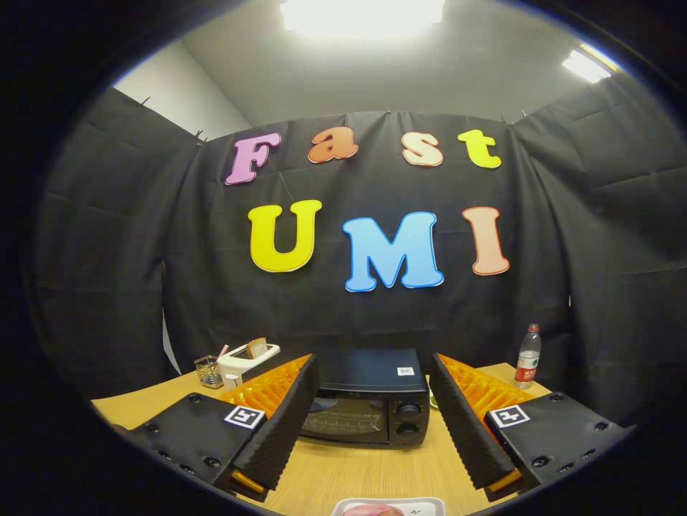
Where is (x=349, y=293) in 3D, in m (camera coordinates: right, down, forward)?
(0.020, 0.142, 0.802)

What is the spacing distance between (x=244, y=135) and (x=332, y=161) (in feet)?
1.957

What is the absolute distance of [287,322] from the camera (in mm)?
820

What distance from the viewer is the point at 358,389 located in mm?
308

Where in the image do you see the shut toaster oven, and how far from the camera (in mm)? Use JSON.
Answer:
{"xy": [367, 395], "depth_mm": 296}

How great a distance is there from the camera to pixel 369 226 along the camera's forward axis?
82.7 cm

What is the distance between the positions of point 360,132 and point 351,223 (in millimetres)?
519

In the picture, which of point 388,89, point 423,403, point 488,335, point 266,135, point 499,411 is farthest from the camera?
point 388,89

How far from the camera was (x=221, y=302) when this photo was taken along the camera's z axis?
34.01 inches

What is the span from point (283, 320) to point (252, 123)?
7.957 ft

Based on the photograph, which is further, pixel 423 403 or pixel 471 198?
pixel 471 198

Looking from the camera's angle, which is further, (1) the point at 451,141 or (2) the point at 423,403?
(1) the point at 451,141

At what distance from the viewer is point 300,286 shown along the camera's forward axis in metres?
0.833

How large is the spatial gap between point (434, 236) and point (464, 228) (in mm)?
127

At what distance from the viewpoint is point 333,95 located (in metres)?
1.633

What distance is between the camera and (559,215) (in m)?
0.555

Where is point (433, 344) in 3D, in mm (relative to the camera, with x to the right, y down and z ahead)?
(310, 356, 724)

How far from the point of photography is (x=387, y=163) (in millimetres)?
861
